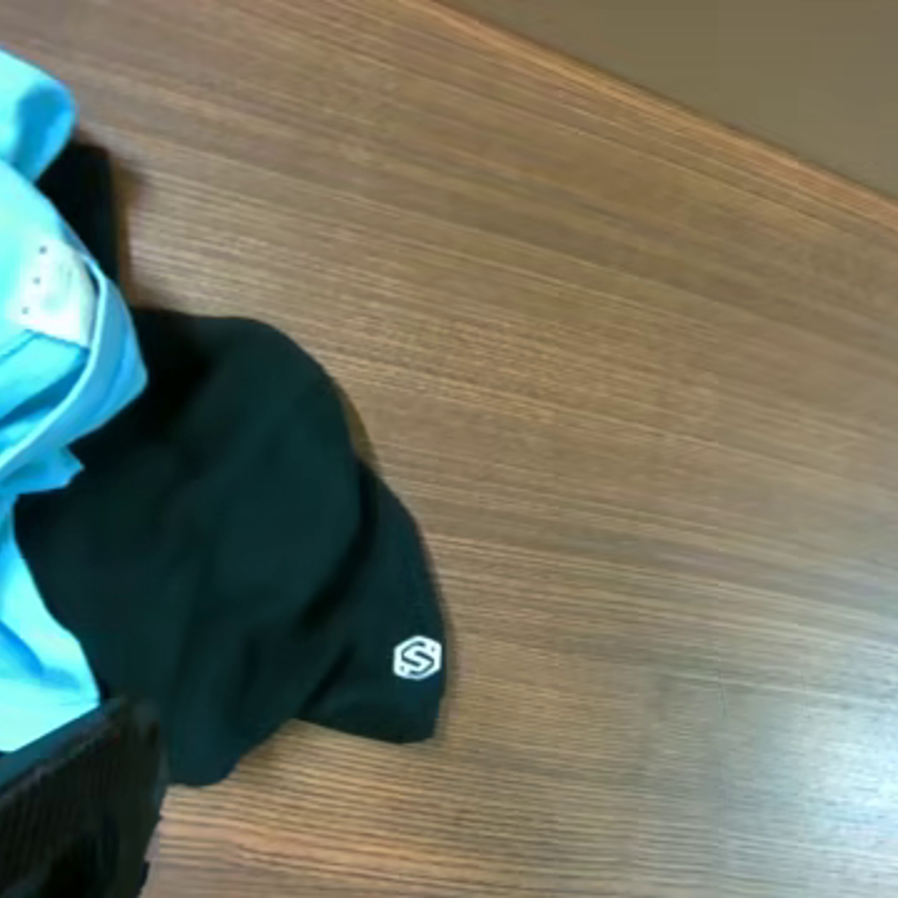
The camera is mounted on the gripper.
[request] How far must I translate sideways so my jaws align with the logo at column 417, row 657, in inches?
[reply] 2.2 in left
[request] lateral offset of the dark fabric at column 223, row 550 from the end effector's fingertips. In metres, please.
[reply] 0.117 m left
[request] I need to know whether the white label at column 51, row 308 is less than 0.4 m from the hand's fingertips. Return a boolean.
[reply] true
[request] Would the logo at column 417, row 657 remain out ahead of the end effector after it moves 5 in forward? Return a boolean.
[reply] true
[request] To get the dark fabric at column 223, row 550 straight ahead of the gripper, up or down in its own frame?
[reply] down
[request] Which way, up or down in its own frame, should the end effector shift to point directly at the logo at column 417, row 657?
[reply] down
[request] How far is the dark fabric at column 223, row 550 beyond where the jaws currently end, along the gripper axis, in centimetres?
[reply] about 16.7 cm
